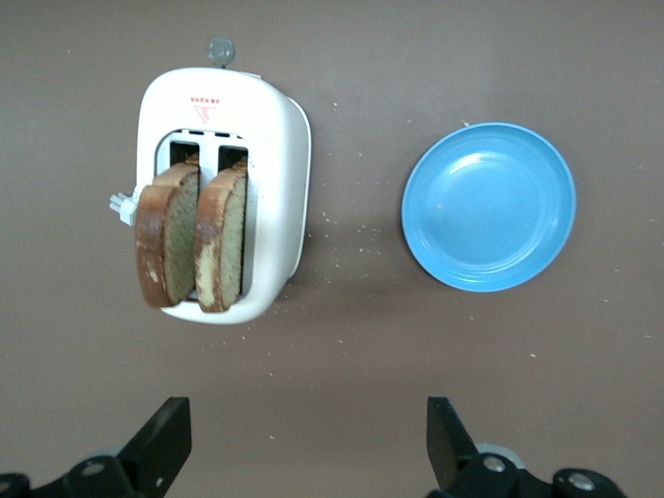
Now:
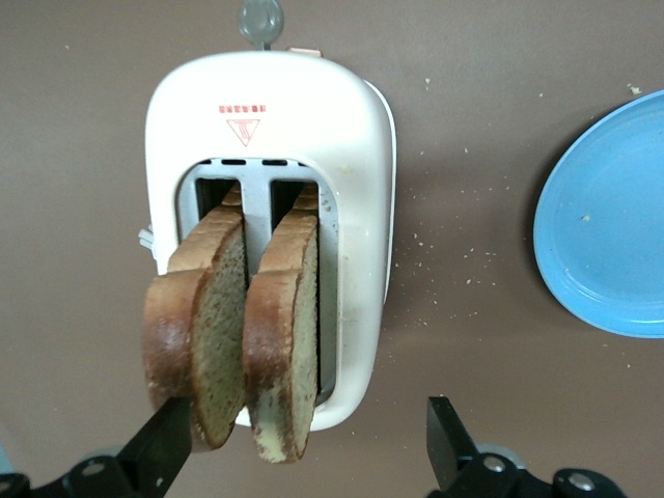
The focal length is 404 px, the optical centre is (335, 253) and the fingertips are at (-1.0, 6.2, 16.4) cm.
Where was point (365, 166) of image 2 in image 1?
[277, 140]
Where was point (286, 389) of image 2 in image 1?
[218, 246]
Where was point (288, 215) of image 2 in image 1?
[229, 169]
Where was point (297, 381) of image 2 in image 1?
[225, 256]
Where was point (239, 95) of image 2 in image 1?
[203, 92]
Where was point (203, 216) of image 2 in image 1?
[173, 164]
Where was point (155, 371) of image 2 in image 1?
[141, 236]
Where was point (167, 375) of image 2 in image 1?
[148, 239]
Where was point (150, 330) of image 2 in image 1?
[141, 212]
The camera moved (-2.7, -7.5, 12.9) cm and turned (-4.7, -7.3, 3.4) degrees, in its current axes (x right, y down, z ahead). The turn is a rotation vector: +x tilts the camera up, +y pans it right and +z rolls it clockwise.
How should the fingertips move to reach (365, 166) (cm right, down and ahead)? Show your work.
Match in image 1: (277, 140)
Lens distortion: small
Corrected for the turn = (277, 140) rotated by (4.7, 7.3, -3.4) degrees = (320, 107)
Disparity in y = 107 − 166 = -59 px
Pixels from centre = 107 − 253 = -146 px
Depth = (focal length × move down − pixels from centre × move ahead) ÷ disparity = (404 × (-7.5) − (-146) × 12.9) ÷ (-59) = (-3030 − (-1883.4)) ÷ (-59) = -1146.6 ÷ (-59) = 19.4 cm
Right of the camera = (x − centre x) × depth ÷ focal length = (365 − 335) × 19.4 ÷ 404 = 1.4 cm
Down from the camera = (y − centre y) × depth ÷ focal length = (166 − 253) × 19.4 ÷ 404 = -4.2 cm
Offset = (right, down, depth) − fingertips = (1.4, -4.2, 19.4) − (-1.0, 6.2, 16.4) = (2.4, -10.4, 3.0) cm
Is that point where the fingertips would close? no
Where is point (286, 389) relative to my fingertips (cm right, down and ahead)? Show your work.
Match in image 1: (218, 246)
Lens distortion: small
Corrected for the turn = (218, 246) rotated by (4.7, 7.3, -3.4) degrees = (271, 219)
Disparity in y = 219 − 389 = -170 px
Pixels from centre = 219 − 253 = -34 px
Depth = (focal length × move down − pixels from centre × move ahead) ÷ disparity = (404 × (-7.5) − (-34) × 12.9) ÷ (-170) = (-3030 − (-438.6)) ÷ (-170) = -2591.4 ÷ (-170) = 15.2 cm
Right of the camera = (x − centre x) × depth ÷ focal length = (286 − 335) × 15.2 ÷ 404 = -1.8 cm
Down from the camera = (y − centre y) × depth ÷ focal length = (389 − 253) × 15.2 ÷ 404 = 5.1 cm
Offset = (right, down, depth) − fingertips = (-1.8, 5.1, 15.2) − (-1.0, 6.2, 16.4) = (-0.8, -1.1, -1.2) cm
Is that point where the fingertips would close? maybe
